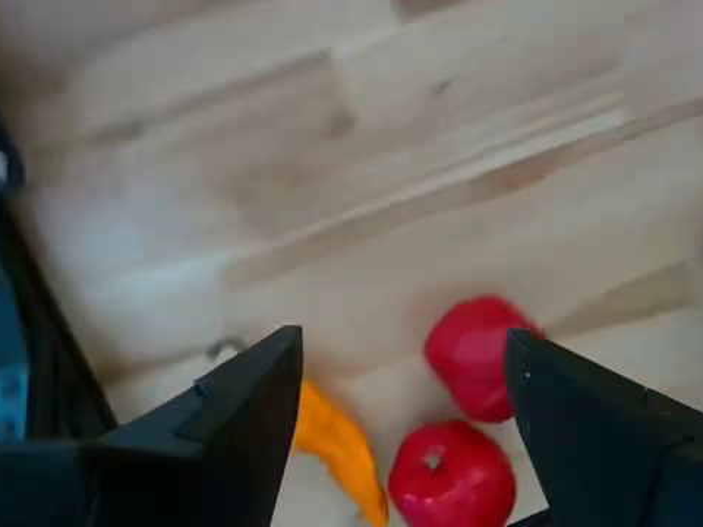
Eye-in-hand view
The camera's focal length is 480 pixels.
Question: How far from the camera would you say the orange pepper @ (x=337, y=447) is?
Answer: Around 10 inches.

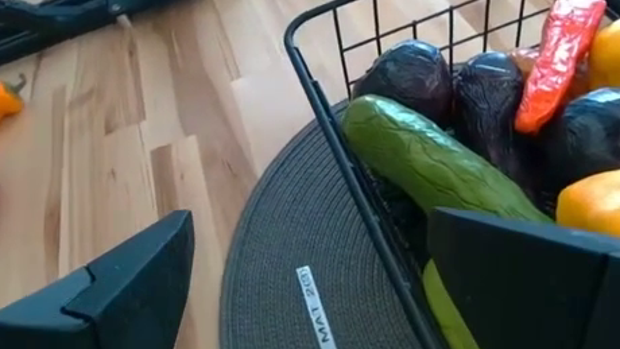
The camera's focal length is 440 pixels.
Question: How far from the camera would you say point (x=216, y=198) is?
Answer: Around 14 inches.

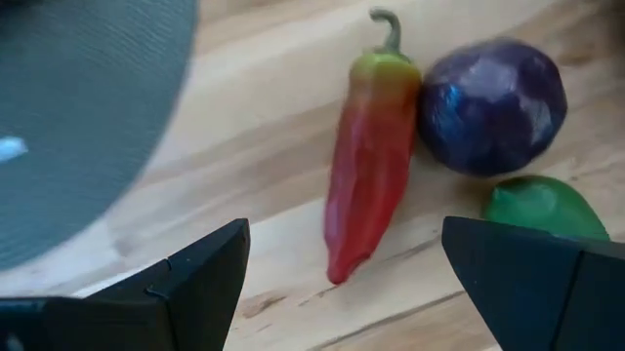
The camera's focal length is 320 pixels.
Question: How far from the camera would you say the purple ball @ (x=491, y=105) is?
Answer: Around 5 inches.

